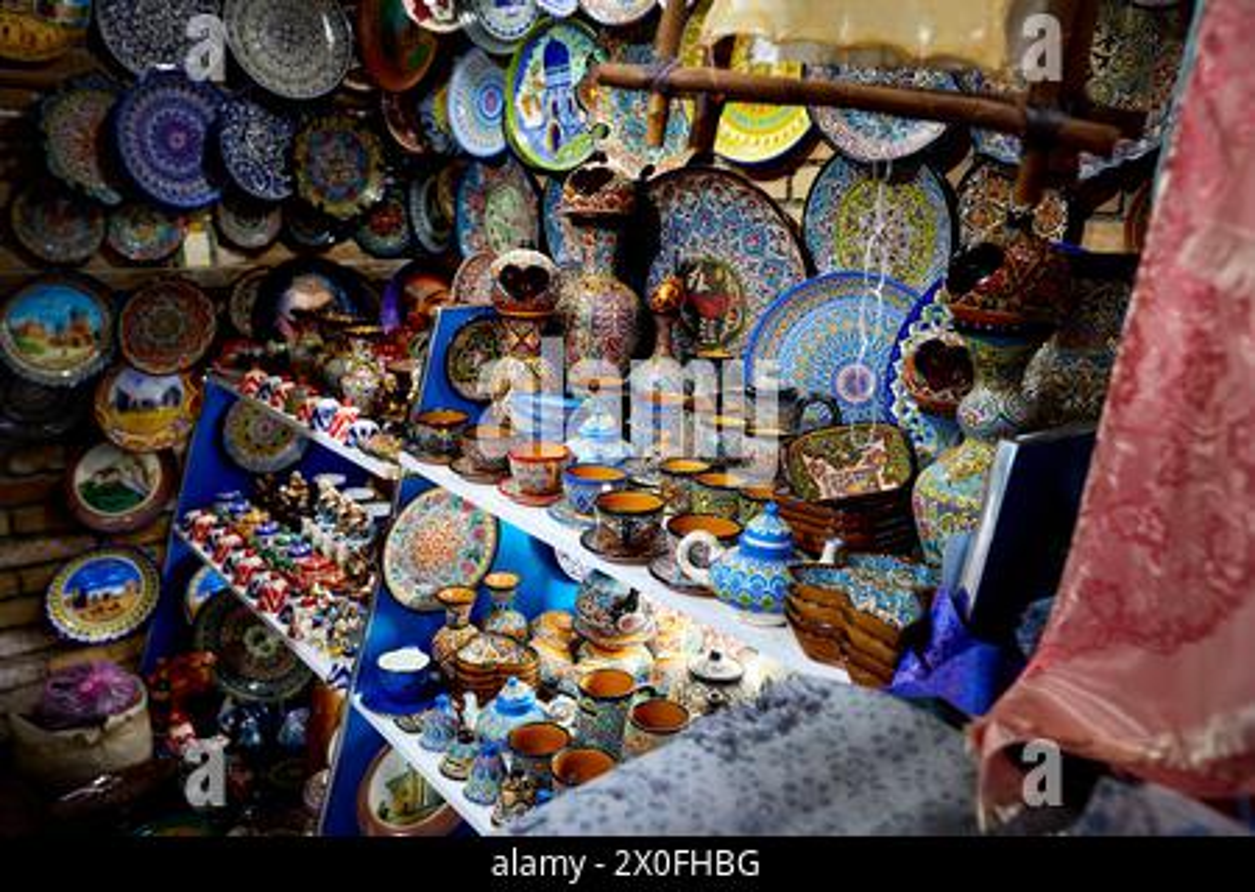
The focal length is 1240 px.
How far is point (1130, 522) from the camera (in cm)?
106.4
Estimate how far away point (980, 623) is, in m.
1.27
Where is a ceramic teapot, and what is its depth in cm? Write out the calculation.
Location: (748, 567)
Edge pixels: (676, 561), (832, 558)
Apparent size = √((832 − 676)² + (561 − 558)²) = 156 px
Actual size ≈ 19.3 cm
Distance = focal length × actual size / apparent size = 1240 × 19.3 / 156 = 153.4 cm
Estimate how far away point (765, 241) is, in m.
1.96
